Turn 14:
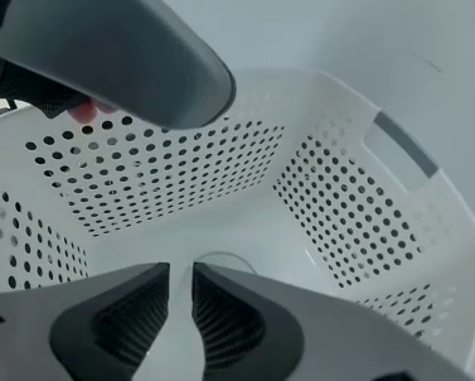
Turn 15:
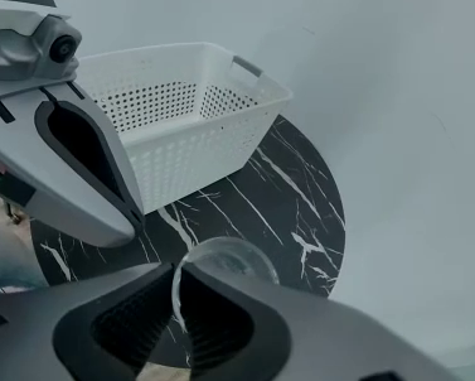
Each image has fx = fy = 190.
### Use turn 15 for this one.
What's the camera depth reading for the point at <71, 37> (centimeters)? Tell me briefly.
Around 5.5 centimeters.

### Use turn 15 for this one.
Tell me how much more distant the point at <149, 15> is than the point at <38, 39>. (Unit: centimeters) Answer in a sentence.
That's about 84.1 centimeters.

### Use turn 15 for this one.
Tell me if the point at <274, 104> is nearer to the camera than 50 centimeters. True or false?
True

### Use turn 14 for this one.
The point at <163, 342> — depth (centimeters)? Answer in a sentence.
I'd estimate 20.2 centimeters.

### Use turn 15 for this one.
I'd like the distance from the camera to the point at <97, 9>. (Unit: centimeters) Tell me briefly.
64.8 centimeters.

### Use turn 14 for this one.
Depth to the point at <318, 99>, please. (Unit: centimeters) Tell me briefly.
Estimated at 22.0 centimeters.

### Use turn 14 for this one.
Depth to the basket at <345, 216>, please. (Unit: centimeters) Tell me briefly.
Somewhere near 23.8 centimeters.

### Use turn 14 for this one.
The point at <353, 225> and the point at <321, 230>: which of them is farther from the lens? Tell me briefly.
Farther: the point at <321, 230>

